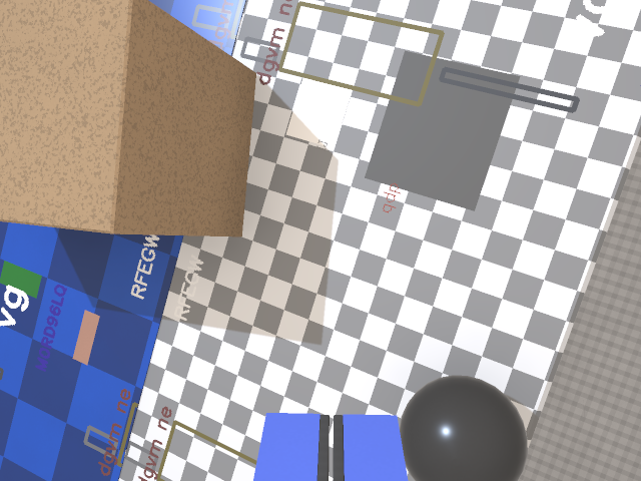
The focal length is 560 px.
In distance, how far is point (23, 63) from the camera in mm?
190

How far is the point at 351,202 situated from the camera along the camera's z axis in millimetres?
250

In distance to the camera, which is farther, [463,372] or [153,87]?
[463,372]

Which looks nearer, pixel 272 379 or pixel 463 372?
pixel 463 372

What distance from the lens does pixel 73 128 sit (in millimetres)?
183

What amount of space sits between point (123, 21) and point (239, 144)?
0.280 feet

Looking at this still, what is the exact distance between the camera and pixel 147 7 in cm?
18.4

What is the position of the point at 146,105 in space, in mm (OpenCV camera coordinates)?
(-58, -45, 189)

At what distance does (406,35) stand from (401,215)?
78 millimetres

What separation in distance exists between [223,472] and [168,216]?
5.35 inches

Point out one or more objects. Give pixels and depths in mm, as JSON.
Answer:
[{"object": "ball", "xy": [463, 433], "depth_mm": 191}, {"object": "box", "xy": [120, 121], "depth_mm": 178}]

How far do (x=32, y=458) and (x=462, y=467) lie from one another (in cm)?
24.0

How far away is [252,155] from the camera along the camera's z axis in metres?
0.266

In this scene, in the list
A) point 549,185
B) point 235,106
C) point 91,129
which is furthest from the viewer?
point 235,106

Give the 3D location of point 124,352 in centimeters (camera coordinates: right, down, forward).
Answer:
(-10.0, 5.7, 28.7)

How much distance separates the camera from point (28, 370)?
1.008ft

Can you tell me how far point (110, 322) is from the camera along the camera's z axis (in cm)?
29.0

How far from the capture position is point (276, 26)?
26.2 cm
